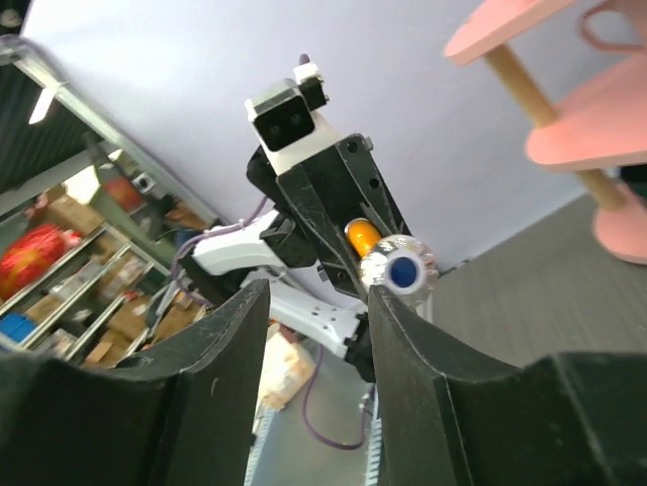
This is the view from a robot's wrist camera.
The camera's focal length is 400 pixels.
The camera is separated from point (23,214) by 143.5 inches.
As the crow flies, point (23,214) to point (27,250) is 16.2 inches.
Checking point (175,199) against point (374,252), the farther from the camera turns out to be point (175,199).
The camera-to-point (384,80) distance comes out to 27.1 inches.
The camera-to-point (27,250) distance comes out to 136.7 inches.
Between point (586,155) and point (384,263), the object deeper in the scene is point (586,155).
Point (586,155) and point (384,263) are 13.5 inches apart.
